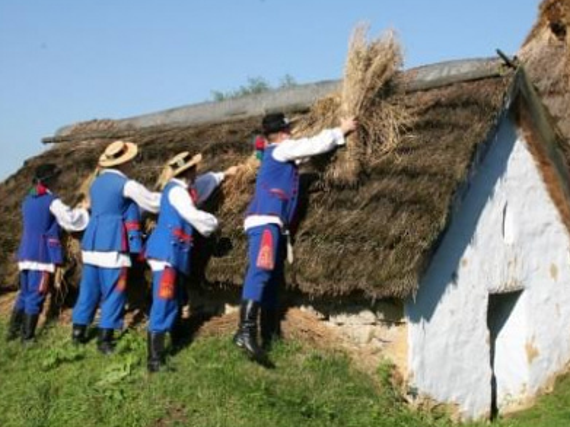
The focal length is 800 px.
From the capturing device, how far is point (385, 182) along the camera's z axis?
7.07m

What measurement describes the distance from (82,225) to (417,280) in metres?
3.44

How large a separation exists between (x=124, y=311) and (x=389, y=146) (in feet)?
9.97

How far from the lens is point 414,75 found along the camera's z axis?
859cm

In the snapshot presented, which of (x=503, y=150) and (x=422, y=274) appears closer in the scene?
(x=422, y=274)

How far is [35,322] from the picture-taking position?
799 centimetres

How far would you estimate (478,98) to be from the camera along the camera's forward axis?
24.8ft

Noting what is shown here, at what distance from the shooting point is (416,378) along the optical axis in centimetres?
677

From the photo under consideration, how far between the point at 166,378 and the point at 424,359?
2.19 metres

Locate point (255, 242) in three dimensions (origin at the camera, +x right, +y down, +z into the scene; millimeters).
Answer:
(-239, 240, 6630)

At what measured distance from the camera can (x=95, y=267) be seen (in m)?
7.32

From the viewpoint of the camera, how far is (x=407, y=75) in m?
8.60

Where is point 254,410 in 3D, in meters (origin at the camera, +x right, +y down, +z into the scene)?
(-0.22, 1.43, 5.86)

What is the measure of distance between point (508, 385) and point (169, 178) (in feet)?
13.9

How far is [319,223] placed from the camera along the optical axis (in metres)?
7.03

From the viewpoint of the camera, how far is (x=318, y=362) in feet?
21.8

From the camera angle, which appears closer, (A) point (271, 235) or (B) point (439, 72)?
(A) point (271, 235)

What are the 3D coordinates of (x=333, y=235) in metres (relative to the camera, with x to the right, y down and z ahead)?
(0.41, 0.19, 6.81)

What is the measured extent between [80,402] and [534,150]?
532cm

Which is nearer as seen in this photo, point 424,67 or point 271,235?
point 271,235

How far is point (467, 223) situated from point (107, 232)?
10.8 feet
